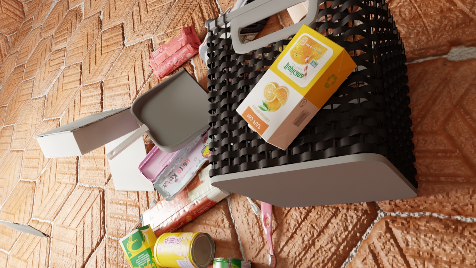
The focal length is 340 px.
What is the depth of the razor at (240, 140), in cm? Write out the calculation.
Edge pixels: (222, 107), (222, 174)
Real span parallel to the image plane: about 13.4 cm
Span in pixels = 174 - 107 = 67 px
Depth = focal length * real span / span in pixels = 340 * 13.4 / 67 = 68.0 cm
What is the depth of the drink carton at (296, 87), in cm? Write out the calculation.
Edge pixels: (333, 41), (259, 135)
Real span parallel to the image plane: about 12.8 cm
Span in pixels = sqrt((333 - 259)^2 + (135 - 41)^2) = 120 px
Depth = focal length * real span / span in pixels = 340 * 12.8 / 120 = 36.3 cm
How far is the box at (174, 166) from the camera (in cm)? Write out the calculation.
Edge pixels: (153, 185), (207, 130)
Real span parallel to the image plane: about 17.1 cm
Span in pixels = sqrt((207 - 153)^2 + (185 - 130)^2) = 77 px
Depth = focal length * real span / span in pixels = 340 * 17.1 / 77 = 75.5 cm
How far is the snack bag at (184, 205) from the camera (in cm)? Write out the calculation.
Edge pixels: (139, 225), (210, 177)
Real span parallel to the image plane: about 18.1 cm
Span in pixels = sqrt((210 - 139)^2 + (225 - 177)^2) = 86 px
Depth = focal length * real span / span in pixels = 340 * 18.1 / 86 = 71.6 cm
